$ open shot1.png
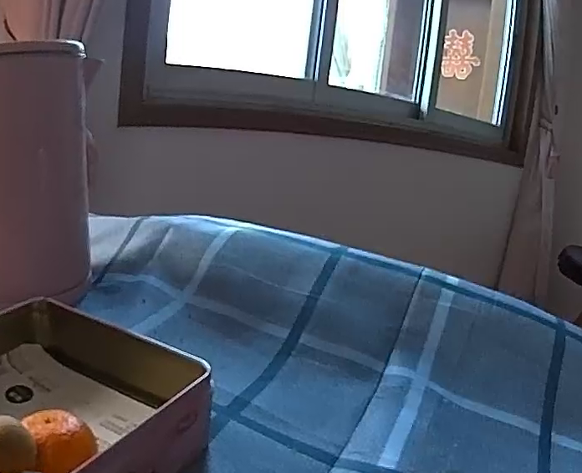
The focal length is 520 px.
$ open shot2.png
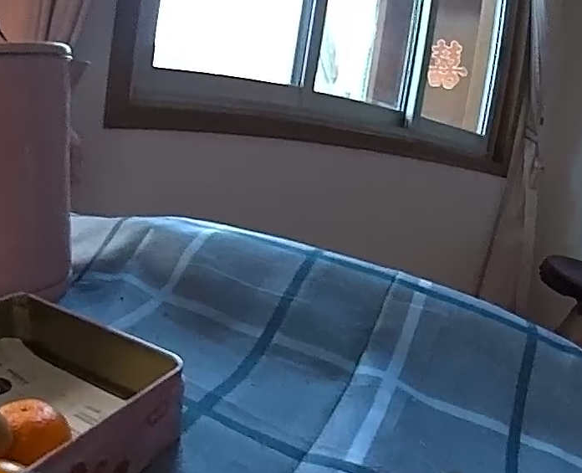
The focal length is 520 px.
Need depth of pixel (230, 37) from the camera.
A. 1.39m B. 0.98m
A.
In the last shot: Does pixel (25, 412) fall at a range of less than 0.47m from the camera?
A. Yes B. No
A.
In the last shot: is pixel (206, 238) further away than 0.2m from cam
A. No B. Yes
B.
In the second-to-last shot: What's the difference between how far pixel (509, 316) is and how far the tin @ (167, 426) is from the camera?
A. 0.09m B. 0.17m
B.
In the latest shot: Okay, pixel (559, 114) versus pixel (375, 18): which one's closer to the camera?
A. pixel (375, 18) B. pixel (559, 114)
A.
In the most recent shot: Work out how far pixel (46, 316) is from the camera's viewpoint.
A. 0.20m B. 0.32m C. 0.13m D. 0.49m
B.
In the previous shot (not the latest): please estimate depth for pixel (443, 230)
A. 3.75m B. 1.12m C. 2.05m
C.
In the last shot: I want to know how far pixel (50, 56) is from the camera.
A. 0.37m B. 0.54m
A.
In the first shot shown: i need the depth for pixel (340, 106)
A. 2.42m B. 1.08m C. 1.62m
C.
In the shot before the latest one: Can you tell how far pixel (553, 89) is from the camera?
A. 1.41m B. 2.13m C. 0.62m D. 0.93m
B.
